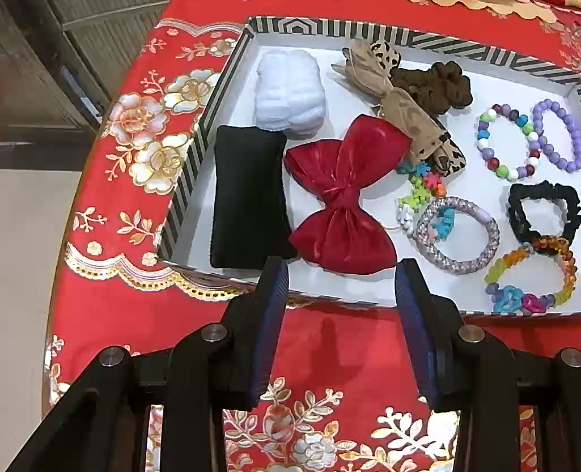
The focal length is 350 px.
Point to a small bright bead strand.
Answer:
(424, 183)

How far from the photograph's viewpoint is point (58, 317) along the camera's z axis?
22.3cm

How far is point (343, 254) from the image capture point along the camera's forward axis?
21.1 cm

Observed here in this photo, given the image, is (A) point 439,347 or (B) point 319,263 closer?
(A) point 439,347

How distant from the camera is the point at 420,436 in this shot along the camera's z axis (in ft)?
0.611

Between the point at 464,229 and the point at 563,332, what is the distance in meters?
0.114

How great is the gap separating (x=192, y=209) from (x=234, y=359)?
0.174 metres

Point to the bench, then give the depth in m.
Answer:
(344,382), 0.204 m

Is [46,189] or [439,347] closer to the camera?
[439,347]

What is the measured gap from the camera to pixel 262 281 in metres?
0.110

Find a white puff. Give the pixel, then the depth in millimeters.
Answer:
[288,91], 221 millimeters

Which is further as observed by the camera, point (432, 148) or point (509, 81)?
point (509, 81)

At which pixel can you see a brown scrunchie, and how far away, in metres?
(433, 85), 0.243 metres

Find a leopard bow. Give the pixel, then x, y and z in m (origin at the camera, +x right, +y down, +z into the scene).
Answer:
(401, 98), at (0.078, -0.097, 0.225)

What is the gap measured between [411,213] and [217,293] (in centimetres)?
14.1

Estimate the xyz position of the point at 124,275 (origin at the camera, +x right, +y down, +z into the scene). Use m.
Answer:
(-0.124, 0.033, 0.240)

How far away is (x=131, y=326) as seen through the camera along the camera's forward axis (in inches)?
9.02

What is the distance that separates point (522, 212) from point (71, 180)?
1.532 metres

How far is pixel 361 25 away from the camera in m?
0.252

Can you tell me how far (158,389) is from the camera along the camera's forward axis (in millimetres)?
77

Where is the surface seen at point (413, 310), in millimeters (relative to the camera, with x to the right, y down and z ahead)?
(35, 22, 96)

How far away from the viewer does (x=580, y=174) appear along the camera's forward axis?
8.76 inches

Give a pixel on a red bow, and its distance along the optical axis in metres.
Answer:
(344,204), 0.218 metres
